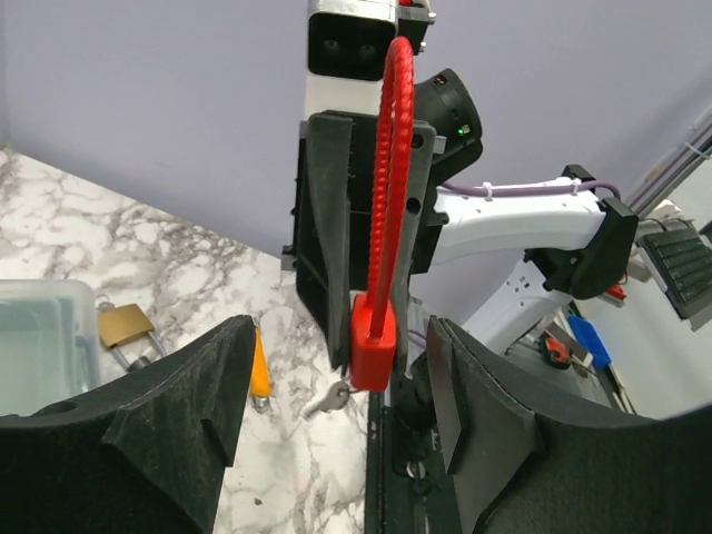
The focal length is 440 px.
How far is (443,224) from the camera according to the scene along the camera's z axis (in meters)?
0.368

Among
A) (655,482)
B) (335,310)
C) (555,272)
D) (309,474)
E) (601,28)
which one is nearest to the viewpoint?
(655,482)

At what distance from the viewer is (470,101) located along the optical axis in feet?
0.998

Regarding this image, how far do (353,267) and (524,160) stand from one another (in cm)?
59.0

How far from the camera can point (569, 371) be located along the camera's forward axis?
1.027m

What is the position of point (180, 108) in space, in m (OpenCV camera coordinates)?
(-0.298, -0.273, 0.720)

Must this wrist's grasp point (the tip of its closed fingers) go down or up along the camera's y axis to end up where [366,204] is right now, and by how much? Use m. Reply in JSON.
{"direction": "up", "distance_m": 0.057}

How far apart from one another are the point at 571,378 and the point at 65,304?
39.60 inches

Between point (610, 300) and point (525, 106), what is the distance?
1.087m

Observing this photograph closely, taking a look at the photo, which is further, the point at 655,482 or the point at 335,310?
the point at 335,310

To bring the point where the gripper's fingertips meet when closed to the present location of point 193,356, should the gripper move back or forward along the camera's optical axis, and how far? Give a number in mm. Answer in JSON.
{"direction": "back", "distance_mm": 47}

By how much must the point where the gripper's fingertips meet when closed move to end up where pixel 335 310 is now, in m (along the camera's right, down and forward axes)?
(-0.004, -0.001, 0.048)

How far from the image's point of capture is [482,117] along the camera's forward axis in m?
0.696

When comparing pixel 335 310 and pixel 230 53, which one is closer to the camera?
pixel 335 310

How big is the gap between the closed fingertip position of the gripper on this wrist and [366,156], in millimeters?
116

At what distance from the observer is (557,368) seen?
3.318 feet

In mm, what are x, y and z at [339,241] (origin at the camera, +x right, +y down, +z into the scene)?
(-9, -14, 208)

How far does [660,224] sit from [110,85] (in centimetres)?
98.1

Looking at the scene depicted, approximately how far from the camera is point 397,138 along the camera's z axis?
0.409 feet

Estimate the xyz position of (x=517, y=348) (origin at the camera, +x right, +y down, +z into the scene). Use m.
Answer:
(0.363, 0.175, 0.998)

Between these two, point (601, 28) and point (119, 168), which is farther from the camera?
point (119, 168)

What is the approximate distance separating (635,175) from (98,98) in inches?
36.28

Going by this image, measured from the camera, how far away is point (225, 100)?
27.98 inches

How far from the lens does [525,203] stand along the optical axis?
1.336 ft

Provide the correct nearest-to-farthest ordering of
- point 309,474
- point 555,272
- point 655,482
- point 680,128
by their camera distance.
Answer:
point 655,482, point 555,272, point 309,474, point 680,128

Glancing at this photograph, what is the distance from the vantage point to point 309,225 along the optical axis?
0.770 ft

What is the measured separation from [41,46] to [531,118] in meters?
0.777
